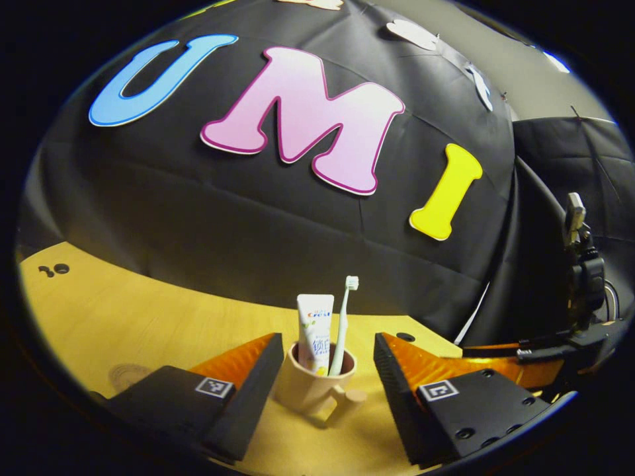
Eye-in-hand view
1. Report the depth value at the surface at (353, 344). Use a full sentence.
Relative to the camera, the surface at (353, 344) sits at a depth of 40.5 cm.
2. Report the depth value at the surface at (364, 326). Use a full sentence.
Relative to the camera, the surface at (364, 326) sits at a depth of 49.4 cm.
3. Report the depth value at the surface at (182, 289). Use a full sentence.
Relative to the camera, the surface at (182, 289) sits at a depth of 39.8 cm.
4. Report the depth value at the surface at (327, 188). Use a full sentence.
Relative to the camera, the surface at (327, 188) sits at a depth of 41.4 cm.
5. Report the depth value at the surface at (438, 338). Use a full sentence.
Relative to the camera, the surface at (438, 338) sits at a depth of 48.1 cm.
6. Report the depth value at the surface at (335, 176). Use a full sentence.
Relative to the camera, the surface at (335, 176) sits at a depth of 40.7 cm.
